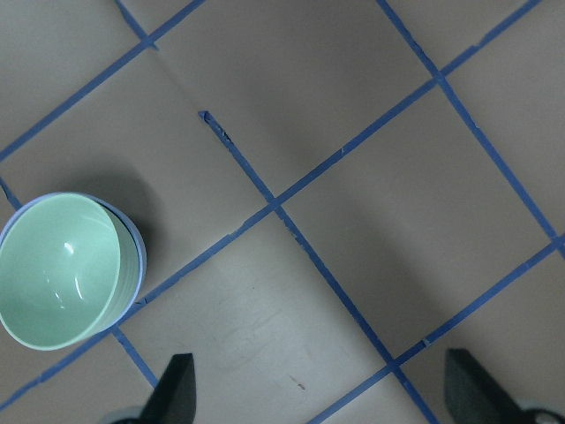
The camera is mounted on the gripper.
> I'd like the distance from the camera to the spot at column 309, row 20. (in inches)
About 18.6 inches
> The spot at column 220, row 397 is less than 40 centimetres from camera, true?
No
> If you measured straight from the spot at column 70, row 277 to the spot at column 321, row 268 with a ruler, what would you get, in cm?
About 29.0 centimetres
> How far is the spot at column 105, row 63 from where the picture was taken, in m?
About 0.475 metres
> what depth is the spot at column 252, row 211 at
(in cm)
About 48.1 centimetres
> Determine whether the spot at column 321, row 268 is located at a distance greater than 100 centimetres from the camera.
No
